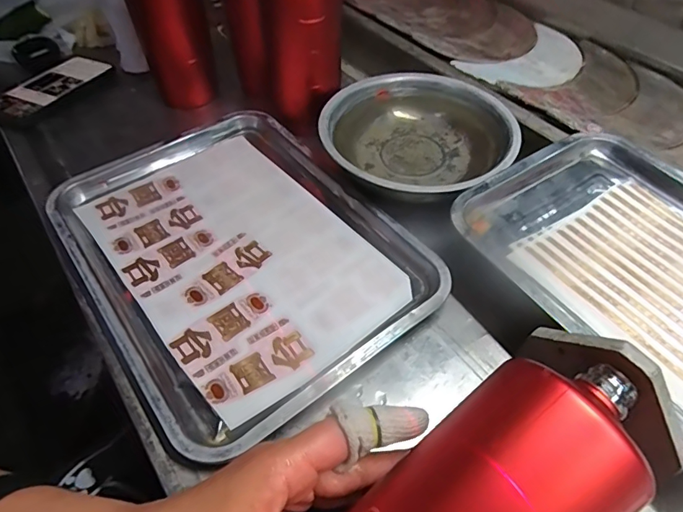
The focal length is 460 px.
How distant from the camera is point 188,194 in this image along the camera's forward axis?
493 mm

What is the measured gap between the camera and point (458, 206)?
15.86 inches

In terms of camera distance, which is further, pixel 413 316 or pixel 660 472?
pixel 413 316

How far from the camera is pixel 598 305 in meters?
0.348

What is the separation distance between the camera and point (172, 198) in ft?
1.611

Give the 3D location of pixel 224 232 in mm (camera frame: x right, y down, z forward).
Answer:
(-118, -24, 461)

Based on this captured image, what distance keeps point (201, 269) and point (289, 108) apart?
24.3 centimetres

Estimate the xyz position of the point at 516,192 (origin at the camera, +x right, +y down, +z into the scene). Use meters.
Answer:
(0.162, -0.059, 0.425)

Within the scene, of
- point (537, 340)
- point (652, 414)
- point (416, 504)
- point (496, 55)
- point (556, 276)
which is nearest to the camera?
point (416, 504)

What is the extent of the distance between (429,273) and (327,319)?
98 mm

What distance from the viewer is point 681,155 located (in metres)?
0.496

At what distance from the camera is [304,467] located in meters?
0.219

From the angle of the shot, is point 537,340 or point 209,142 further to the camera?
point 209,142

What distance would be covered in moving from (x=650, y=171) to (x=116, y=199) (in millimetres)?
530

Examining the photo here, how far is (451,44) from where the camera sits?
65.9cm

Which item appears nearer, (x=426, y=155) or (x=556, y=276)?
(x=556, y=276)

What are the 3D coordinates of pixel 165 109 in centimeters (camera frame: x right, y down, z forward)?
(-22.6, -18.8, 59.1)

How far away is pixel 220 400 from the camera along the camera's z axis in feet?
1.121

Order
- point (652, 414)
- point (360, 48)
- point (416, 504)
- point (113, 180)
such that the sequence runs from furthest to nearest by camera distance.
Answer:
point (360, 48), point (113, 180), point (652, 414), point (416, 504)

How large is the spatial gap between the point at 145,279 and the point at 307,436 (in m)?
0.259

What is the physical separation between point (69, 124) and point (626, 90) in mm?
707

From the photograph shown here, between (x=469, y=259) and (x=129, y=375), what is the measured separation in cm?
32.1

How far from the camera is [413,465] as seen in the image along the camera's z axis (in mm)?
223
